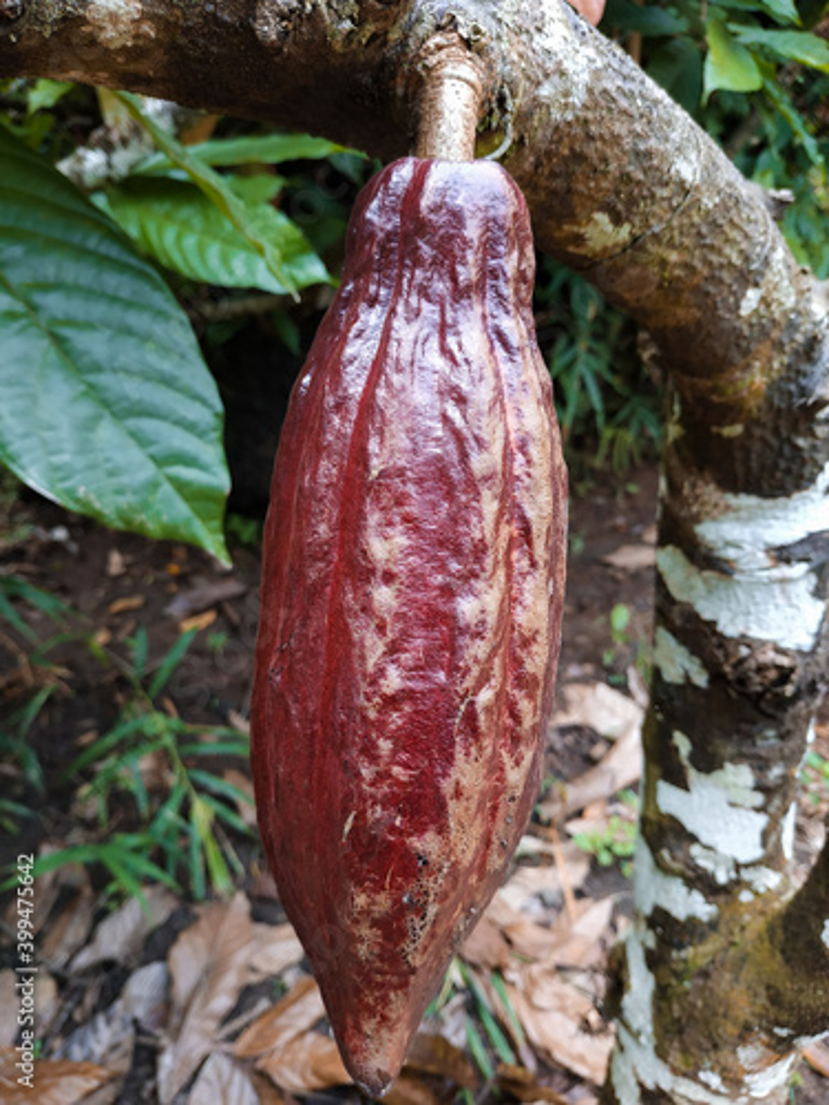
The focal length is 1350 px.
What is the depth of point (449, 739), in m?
0.297
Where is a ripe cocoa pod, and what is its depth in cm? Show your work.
Position in the image: (412, 597)
Opposite edges: (365, 1088), (445, 166)
Apparent span = sqrt((445 - 365)**2 + (1088 - 166)**2) = 925 px
Actual span ~ 20.5 cm
Depth = focal length * actual span / apparent span = 1350 * 20.5 / 925 = 29.9 cm
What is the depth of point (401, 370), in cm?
29.8
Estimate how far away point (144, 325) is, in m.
0.408
